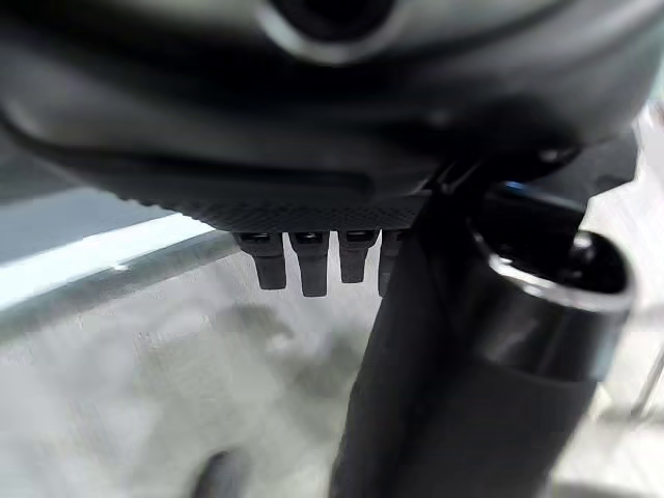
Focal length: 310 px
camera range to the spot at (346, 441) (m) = 0.095
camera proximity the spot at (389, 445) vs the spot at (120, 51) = spot at (120, 51)
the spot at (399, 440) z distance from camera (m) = 0.071
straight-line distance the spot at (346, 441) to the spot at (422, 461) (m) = 0.035
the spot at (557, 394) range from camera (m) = 0.052
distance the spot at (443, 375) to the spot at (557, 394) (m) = 0.018
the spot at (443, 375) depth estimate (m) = 0.059
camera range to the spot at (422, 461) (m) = 0.067
